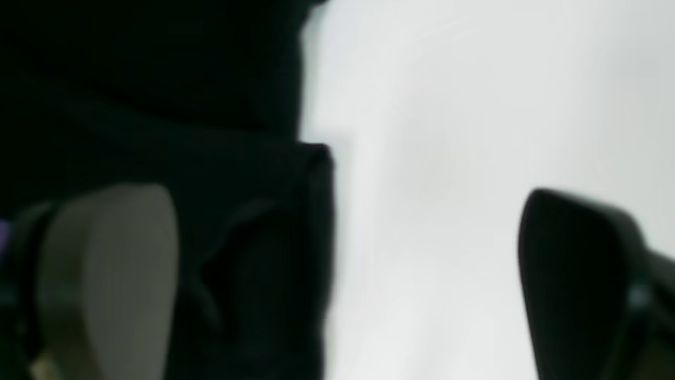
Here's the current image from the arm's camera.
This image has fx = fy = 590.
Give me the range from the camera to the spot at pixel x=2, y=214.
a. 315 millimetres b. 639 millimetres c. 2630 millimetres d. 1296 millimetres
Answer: a
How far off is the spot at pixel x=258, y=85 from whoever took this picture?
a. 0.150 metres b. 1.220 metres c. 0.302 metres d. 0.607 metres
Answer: c
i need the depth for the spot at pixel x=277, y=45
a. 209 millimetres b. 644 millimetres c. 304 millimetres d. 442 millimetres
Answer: c
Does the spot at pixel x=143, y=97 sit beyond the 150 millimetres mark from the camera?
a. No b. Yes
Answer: b
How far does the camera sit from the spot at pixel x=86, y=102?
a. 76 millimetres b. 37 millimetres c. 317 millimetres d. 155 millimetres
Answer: c
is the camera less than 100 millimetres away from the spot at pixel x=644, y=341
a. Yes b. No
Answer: a
